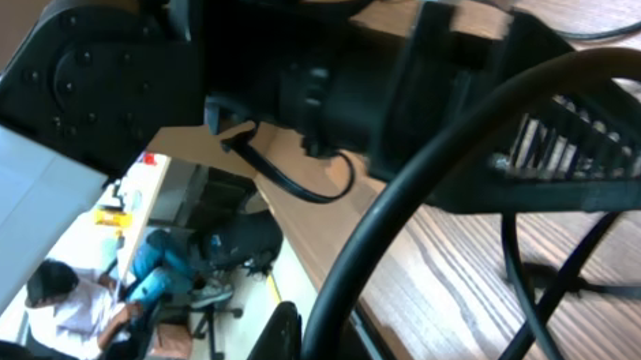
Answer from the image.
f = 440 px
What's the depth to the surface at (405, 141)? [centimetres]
15.0 centimetres or so.
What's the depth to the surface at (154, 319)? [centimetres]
262.1 centimetres or so.
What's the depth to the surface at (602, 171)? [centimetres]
14.5 centimetres or so.
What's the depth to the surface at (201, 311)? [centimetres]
301.4 centimetres or so.
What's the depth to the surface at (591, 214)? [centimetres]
37.5 centimetres or so.
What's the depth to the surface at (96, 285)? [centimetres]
243.4 centimetres or so.
